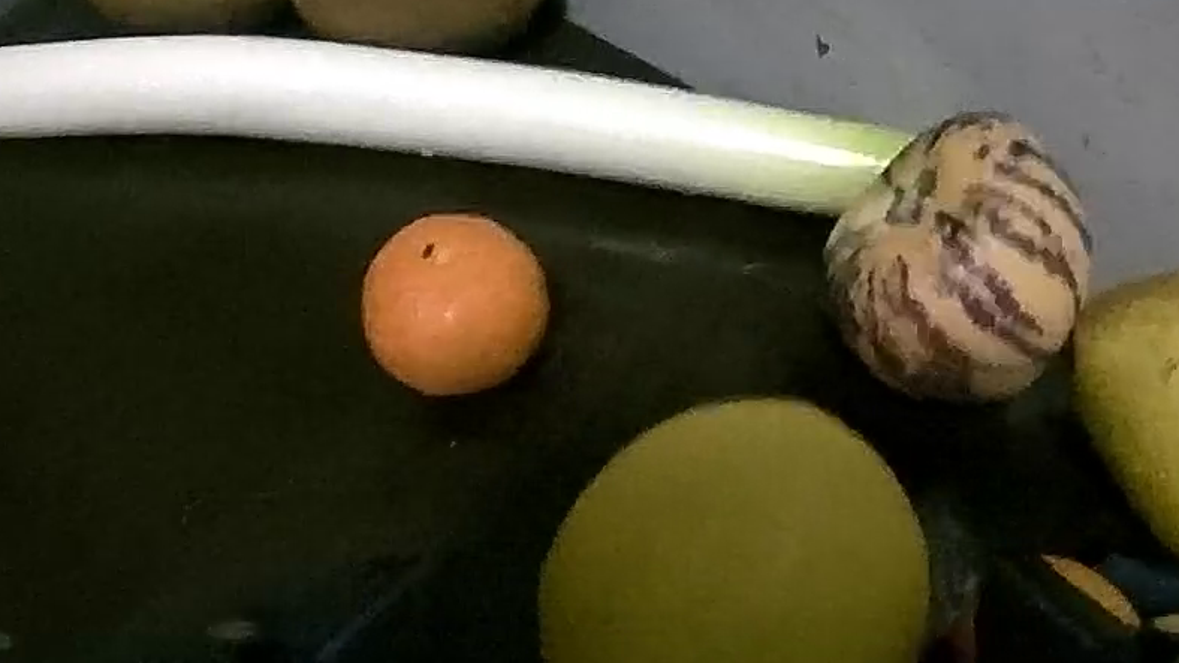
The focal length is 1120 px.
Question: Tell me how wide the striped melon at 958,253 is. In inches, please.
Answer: 1.9

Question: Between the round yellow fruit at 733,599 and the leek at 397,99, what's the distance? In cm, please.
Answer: 14.2

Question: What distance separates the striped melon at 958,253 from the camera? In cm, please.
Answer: 18.3

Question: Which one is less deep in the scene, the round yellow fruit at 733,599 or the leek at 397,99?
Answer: round yellow fruit

